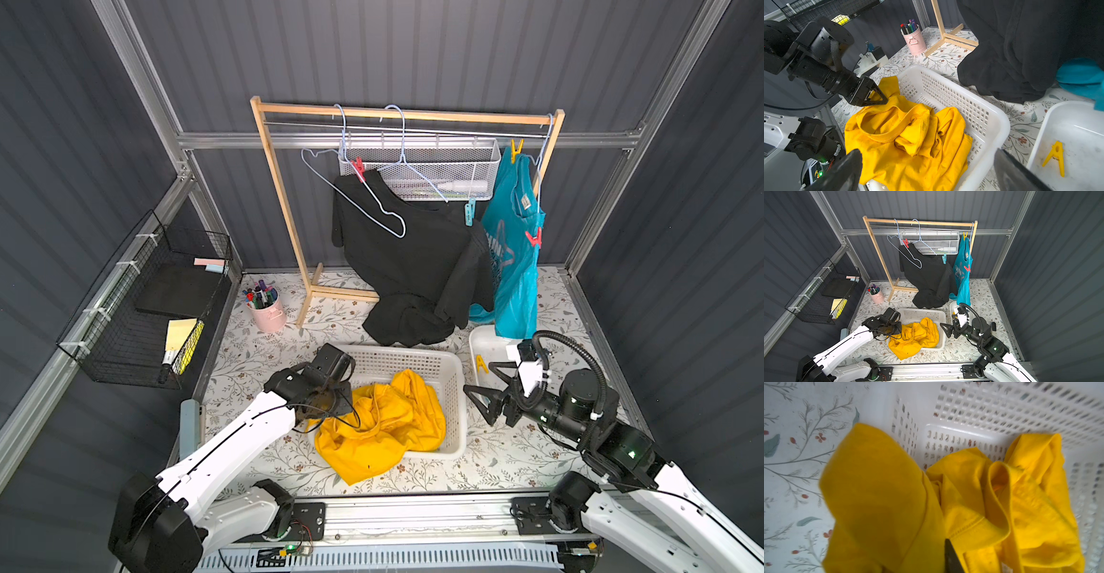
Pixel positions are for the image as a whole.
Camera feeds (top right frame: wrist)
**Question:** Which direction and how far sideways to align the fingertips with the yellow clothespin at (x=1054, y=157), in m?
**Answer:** 0.240 to the right

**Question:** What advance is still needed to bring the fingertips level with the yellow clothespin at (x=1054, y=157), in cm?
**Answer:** 11.2

